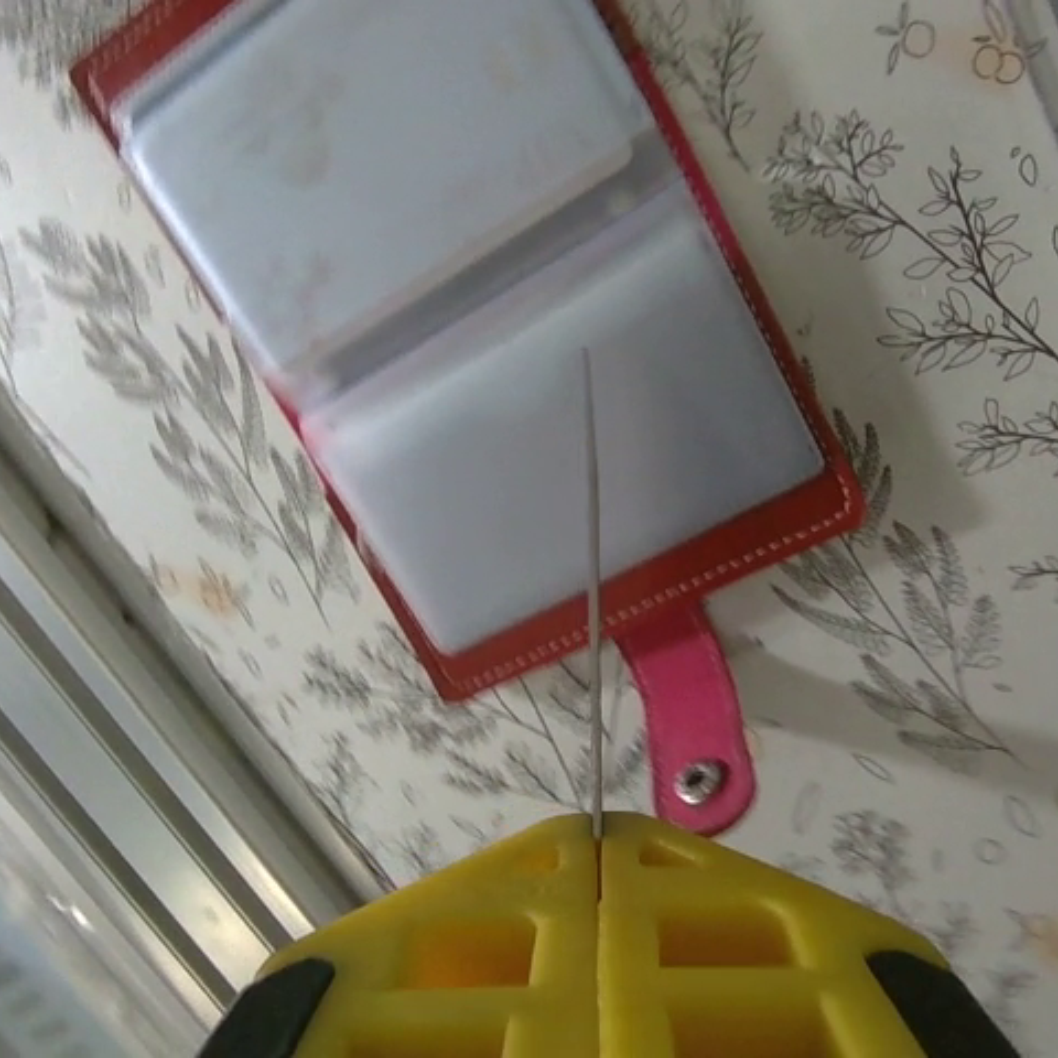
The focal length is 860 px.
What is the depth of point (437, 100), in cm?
16.0
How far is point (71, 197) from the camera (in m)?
0.190
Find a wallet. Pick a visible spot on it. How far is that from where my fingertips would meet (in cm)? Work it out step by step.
Where the fingertips would meet: pixel (597, 856), depth ≈ 9.3 cm
Wallet: pixel (435, 203), depth ≈ 16.6 cm
Ahead = object depth - fingertip depth = 16.6 - 9.3 = 7.3 cm
Right of the fingertips ≈ -3.0 cm
Down from the fingertips ≈ -9.8 cm
Distance = √(ahead² + right² + down²) = √(7.3² + (-3.0)² + (-9.8)²) = 12.6 cm
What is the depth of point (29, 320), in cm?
20.1
